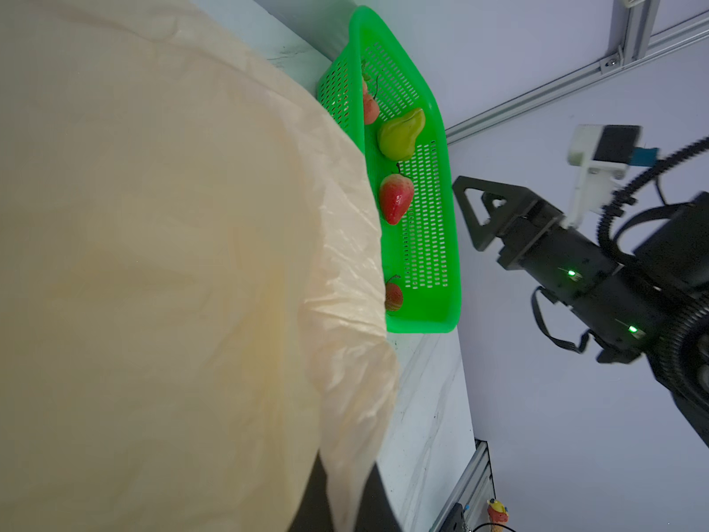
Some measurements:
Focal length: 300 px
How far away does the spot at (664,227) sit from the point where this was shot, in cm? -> 25
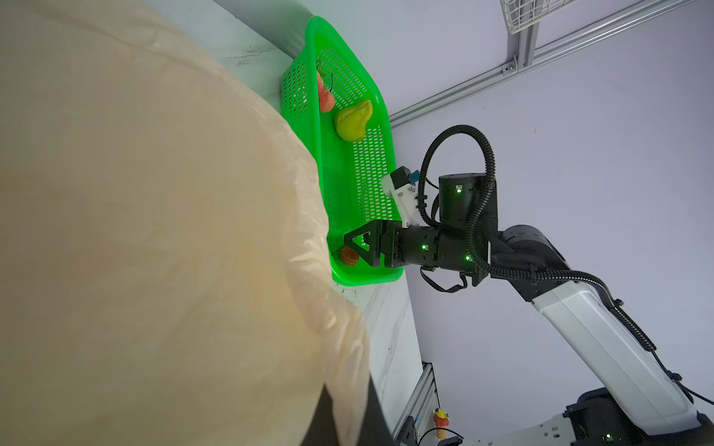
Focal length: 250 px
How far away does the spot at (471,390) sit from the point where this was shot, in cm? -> 72
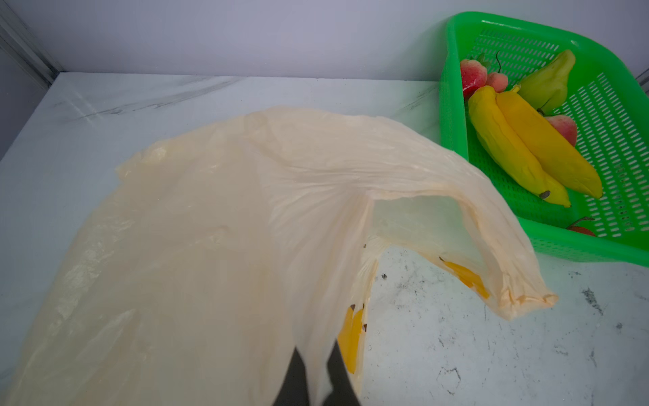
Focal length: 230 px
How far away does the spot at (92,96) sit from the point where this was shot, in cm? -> 37
